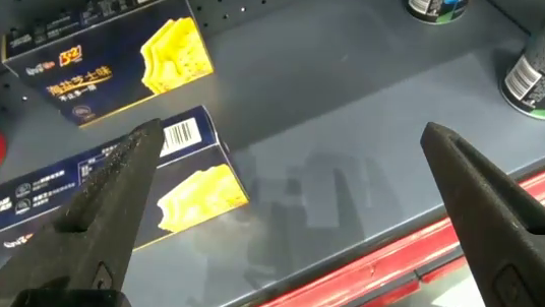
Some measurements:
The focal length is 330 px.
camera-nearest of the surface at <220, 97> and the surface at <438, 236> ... surface at <438, 236>
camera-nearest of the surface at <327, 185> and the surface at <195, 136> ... surface at <195, 136>
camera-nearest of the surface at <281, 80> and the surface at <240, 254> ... surface at <240, 254>
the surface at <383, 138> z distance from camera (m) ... 0.313
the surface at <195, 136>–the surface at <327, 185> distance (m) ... 0.136
